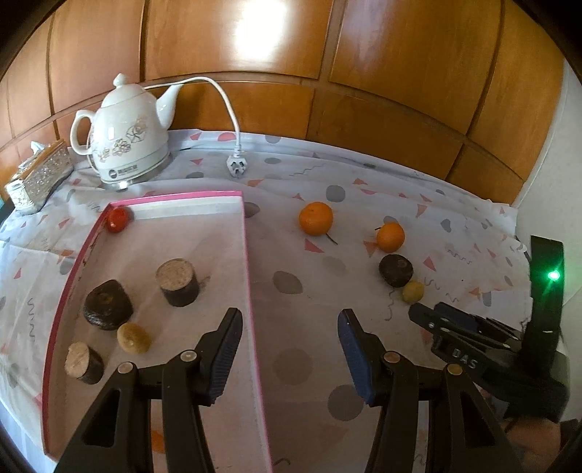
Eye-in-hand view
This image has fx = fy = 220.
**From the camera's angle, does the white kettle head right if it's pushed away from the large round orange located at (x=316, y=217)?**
no

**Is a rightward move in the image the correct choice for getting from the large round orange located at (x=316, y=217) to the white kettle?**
no

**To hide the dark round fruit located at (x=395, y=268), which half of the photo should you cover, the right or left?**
right

